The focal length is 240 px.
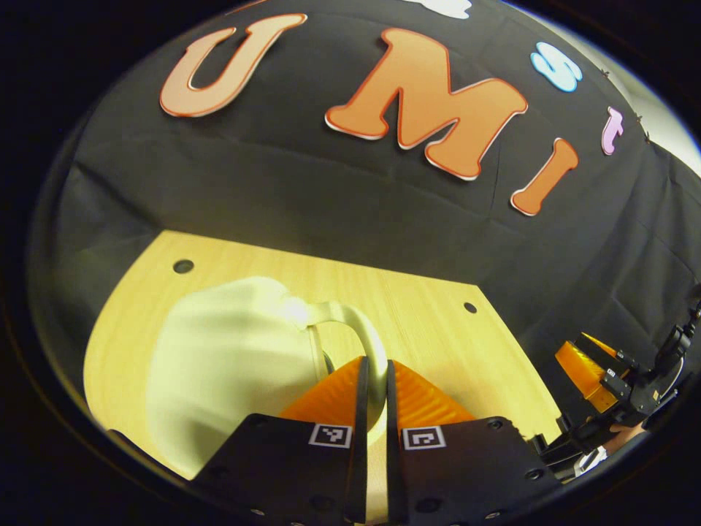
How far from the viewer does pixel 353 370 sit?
12.4 centimetres

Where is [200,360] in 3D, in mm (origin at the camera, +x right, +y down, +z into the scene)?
(-118, 81, 137)

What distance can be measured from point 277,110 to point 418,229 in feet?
1.464

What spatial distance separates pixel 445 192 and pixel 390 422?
52.2 cm

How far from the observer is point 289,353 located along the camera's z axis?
0.506ft

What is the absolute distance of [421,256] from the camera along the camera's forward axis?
2.110 ft

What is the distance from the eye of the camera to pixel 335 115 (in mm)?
343

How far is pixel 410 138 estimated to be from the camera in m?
0.381

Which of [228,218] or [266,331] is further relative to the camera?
[228,218]

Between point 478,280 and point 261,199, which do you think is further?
point 478,280

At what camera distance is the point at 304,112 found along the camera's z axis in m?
0.331

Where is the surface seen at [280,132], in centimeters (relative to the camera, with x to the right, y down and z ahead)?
(-13.5, -26.9, 35.3)

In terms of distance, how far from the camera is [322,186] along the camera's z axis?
463mm

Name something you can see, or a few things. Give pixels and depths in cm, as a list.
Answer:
- small suitcase [233,373]: 13.5 cm

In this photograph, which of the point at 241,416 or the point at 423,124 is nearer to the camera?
the point at 241,416

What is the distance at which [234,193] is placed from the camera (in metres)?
0.443

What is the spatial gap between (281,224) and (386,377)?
479mm

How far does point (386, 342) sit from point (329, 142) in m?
0.495
